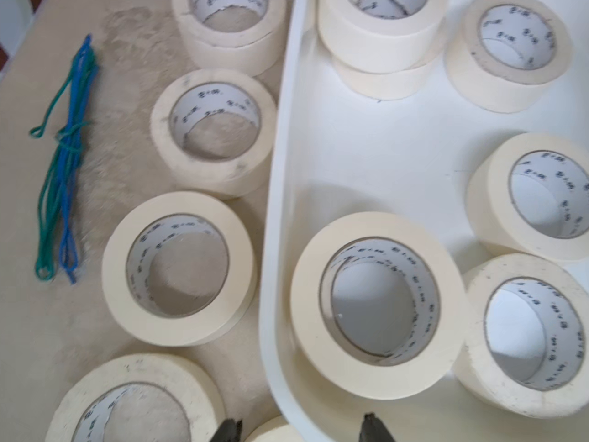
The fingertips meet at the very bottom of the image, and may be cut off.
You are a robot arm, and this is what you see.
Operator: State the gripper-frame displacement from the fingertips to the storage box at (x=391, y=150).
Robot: Approximately 0.089 m to the right, 0.042 m up and 0.266 m forward.
